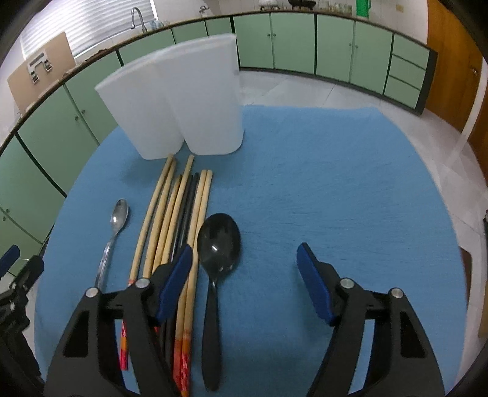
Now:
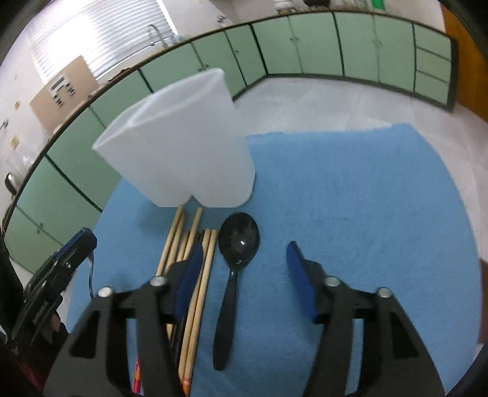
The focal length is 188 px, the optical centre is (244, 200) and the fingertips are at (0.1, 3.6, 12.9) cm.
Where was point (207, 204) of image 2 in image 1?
[199, 152]
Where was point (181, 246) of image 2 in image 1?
[172, 190]
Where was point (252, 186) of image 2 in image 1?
[242, 138]
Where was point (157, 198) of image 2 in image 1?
[148, 148]
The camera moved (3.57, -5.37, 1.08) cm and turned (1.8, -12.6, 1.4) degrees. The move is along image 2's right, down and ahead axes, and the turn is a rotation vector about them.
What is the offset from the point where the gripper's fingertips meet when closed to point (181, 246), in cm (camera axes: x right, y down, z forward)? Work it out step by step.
Match in image 1: (172, 190)
Lens distortion: too large to triangulate
Depth by eye ≈ 18.5 cm
Right of the camera ≈ -6.6 cm
Down from the camera ≈ 4.9 cm
From the fingertips = (right, down, depth) - fingertips = (-6.6, 4.9, 18.5) - (0.1, 3.6, 12.9) = (-6.7, 1.3, 5.6) cm
Would closing now pinch that exact spot? no
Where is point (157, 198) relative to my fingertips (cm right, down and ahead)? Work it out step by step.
Match in image 1: (148, 148)
Lens distortion: too large to triangulate
Depth by eye ≈ 22.1 cm
Right of the camera ≈ -11.0 cm
Down from the camera ≈ -0.2 cm
From the fingertips = (right, down, depth) - fingertips = (-11.0, -0.2, 22.1) - (0.1, 3.6, 12.9) = (-11.1, -3.8, 9.2) cm
Would closing now pinch that exact spot? no
